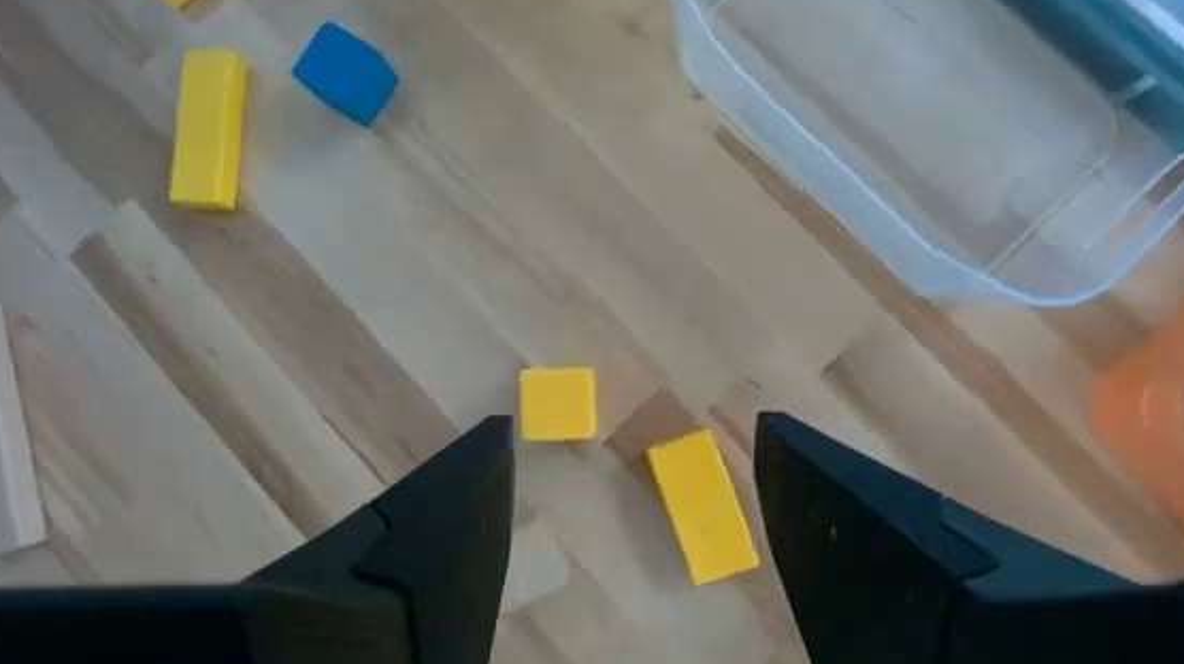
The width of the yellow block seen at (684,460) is 2.8 centimeters.
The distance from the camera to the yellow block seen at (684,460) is 29.7 centimeters.
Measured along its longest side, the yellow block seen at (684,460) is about 6.2 centimeters.
